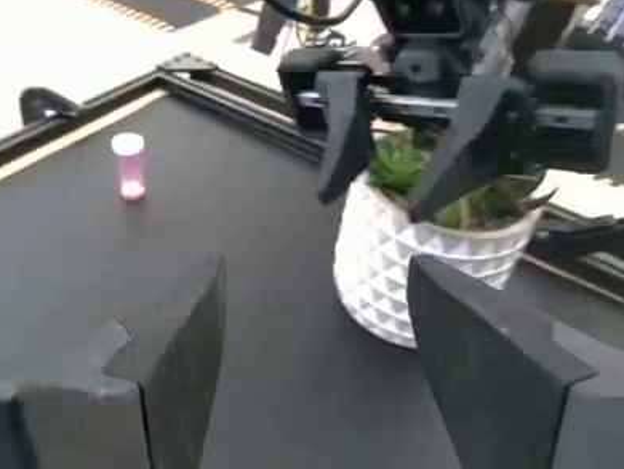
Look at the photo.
**Is the left half of the image free of the white cap seen at (x=127, y=141)?**
No

**In normalised coordinates running from -1 at the left edge to +1 at the right edge, is the white cap seen at (x=127, y=141)'s horizontal coordinate positive or negative?**
Negative

